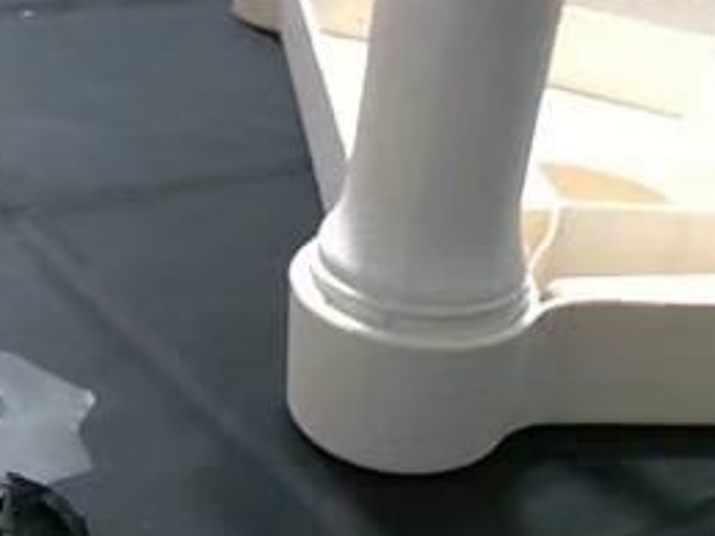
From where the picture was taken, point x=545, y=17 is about 20.0 centimetres away.
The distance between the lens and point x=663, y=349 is 24.6 centimetres.
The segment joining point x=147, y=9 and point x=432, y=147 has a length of 36.4 centimetres.
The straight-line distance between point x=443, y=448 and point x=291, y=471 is 3.4 centimetres.
